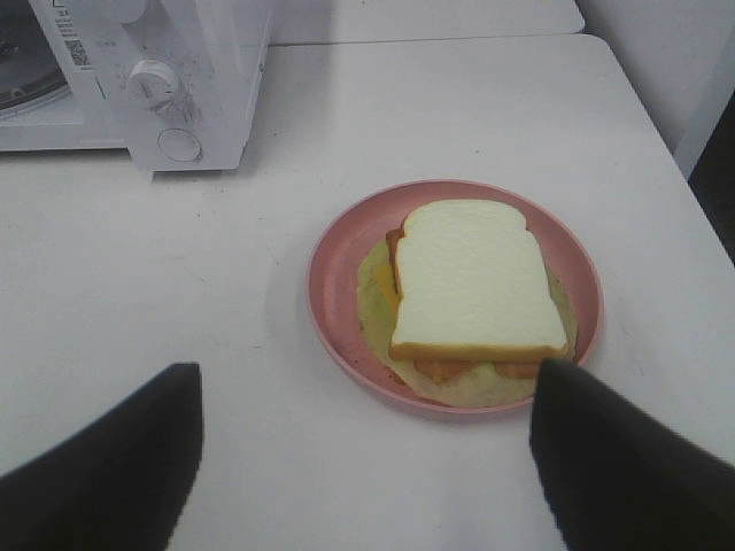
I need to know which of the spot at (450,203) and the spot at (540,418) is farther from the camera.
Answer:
The spot at (450,203), I'd say.
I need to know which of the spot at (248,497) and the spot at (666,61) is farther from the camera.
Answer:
The spot at (666,61), I'd say.
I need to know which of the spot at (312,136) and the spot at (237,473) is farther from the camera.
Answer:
The spot at (312,136), I'd say.
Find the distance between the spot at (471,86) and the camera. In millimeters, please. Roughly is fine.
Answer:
Approximately 628mm.
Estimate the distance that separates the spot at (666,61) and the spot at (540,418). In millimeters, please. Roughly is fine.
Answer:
Roughly 594mm.
